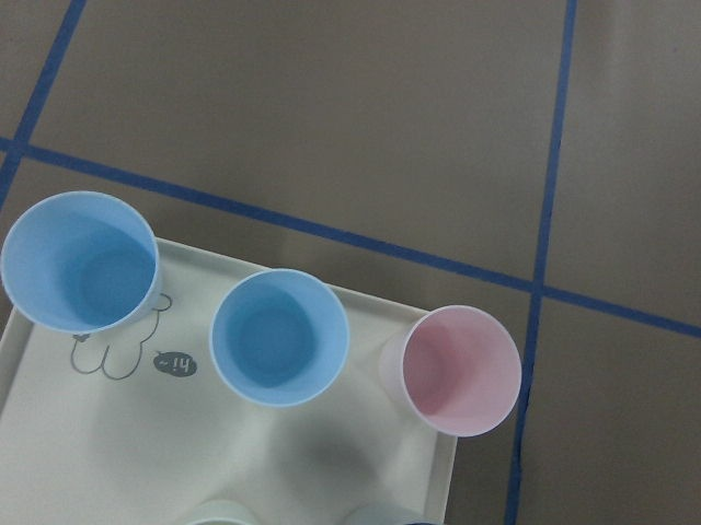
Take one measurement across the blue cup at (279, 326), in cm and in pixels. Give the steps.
Actual span ≈ 7.6 cm
Edges: (279, 269), (279, 406)
Span in the image = 406 - 269 = 137 px
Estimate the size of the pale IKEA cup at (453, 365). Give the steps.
Actual span ≈ 7.9 cm
Edges: (404, 331), (511, 406)
Span in the image = √((511 - 404)² + (406 - 331)²) = 131 px
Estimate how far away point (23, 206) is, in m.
0.346
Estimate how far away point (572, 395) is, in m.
0.406
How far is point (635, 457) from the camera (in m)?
0.407
